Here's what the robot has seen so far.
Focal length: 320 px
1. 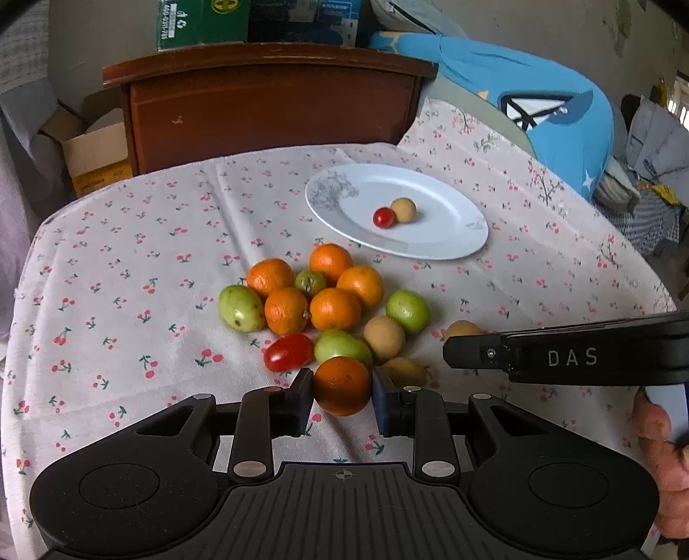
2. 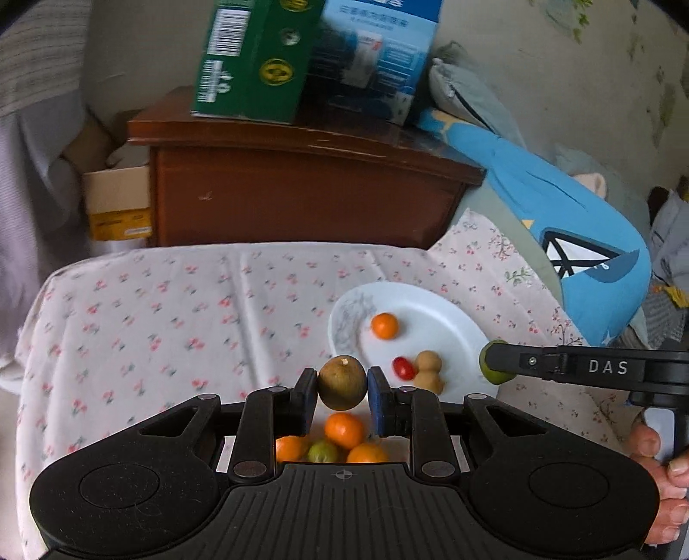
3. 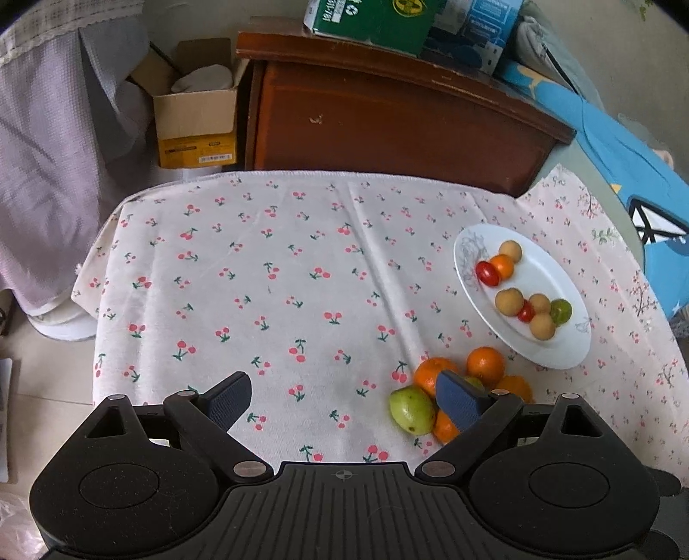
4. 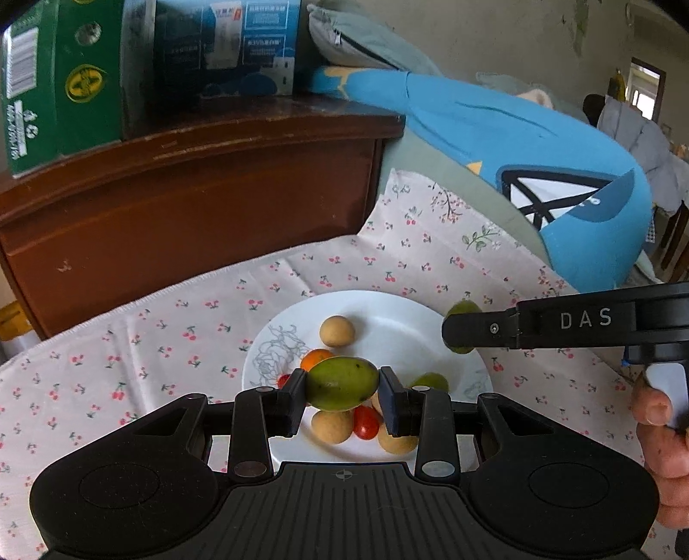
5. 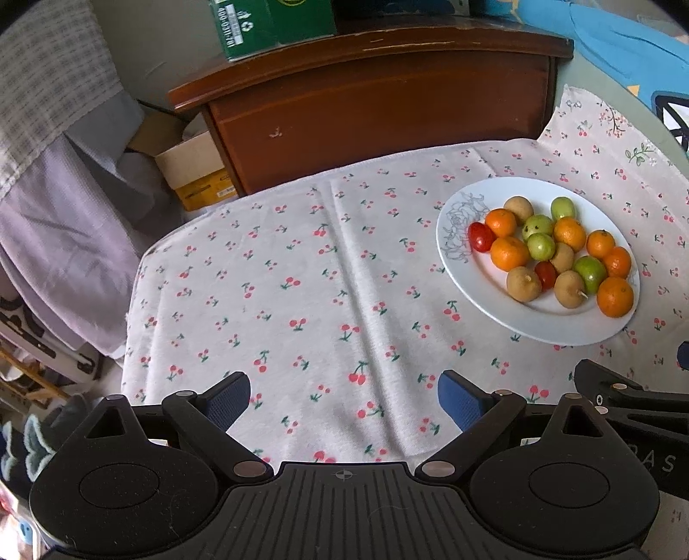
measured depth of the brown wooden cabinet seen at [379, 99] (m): 0.31
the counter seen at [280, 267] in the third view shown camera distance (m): 0.27
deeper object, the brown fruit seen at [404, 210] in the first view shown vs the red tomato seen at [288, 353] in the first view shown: brown fruit
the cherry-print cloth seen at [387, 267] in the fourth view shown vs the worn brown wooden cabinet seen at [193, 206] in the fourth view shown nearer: worn brown wooden cabinet
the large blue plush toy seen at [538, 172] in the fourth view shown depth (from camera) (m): 0.24
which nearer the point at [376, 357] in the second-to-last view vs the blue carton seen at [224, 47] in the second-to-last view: point at [376, 357] in the second-to-last view
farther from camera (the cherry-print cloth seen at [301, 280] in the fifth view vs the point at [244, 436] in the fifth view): cherry-print cloth seen at [301, 280] in the fifth view
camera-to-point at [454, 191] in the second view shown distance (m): 0.47
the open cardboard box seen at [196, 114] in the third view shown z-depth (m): 0.37
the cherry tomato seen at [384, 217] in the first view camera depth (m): 0.30
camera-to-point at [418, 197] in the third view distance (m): 0.39
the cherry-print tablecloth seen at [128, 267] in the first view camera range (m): 0.24
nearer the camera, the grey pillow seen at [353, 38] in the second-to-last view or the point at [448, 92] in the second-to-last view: point at [448, 92] in the second-to-last view
